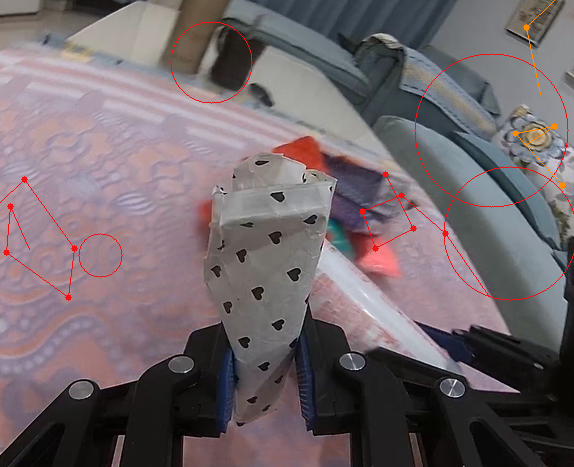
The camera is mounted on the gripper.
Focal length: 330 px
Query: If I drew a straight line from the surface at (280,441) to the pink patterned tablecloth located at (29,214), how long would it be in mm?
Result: approx 212 mm
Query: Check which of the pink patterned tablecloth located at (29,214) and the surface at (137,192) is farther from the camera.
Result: The surface at (137,192), I'd say.
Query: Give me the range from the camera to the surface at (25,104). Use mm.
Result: Roughly 231 mm from the viewpoint.
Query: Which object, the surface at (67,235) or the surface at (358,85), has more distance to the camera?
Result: It would be the surface at (358,85).
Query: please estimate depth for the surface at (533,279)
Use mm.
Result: It's 641 mm away.
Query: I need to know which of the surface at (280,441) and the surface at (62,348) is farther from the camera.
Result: The surface at (280,441) is farther.
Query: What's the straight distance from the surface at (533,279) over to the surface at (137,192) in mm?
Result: roughly 848 mm
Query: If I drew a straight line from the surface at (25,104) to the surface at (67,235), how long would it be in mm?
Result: Approximately 184 mm.
